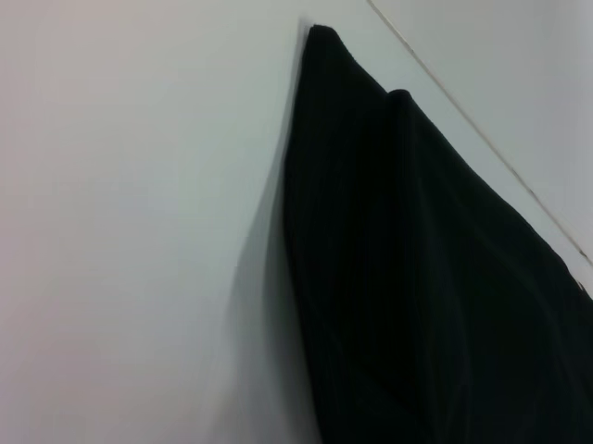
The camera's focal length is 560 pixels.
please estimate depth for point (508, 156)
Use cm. I'd estimate 41.7 cm.
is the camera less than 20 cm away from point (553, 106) No
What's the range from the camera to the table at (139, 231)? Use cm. I'd estimate 17.3 cm.
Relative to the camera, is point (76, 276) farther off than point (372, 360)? No
